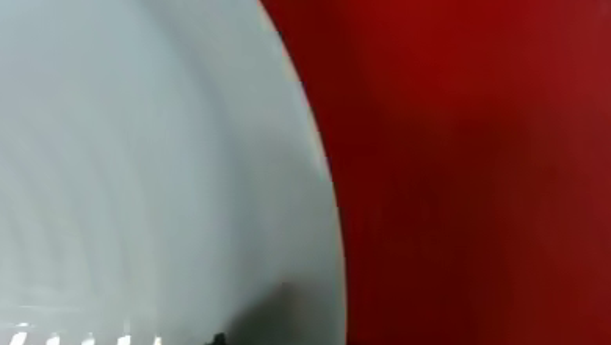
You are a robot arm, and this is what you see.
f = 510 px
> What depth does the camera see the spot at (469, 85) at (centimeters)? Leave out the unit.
9.6
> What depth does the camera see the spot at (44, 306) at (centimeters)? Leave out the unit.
10.6
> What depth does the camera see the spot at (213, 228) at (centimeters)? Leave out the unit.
9.9
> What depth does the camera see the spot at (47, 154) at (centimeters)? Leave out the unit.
10.5
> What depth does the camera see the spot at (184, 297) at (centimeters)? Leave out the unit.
10.1
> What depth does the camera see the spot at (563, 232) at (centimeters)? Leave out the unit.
9.6
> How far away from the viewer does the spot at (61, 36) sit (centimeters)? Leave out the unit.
10.2
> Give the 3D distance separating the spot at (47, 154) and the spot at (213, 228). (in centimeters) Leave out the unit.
4.0
